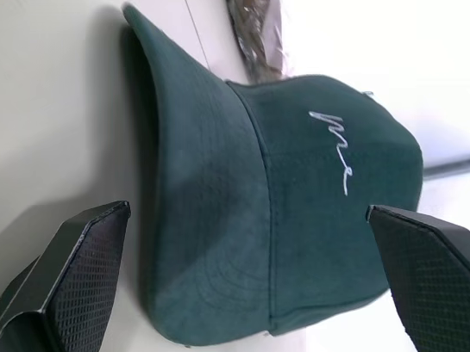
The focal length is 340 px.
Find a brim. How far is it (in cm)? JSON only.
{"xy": [208, 296], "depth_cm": 13.7}
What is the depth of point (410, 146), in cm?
21.0
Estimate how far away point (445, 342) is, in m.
0.07
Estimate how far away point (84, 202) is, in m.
0.10
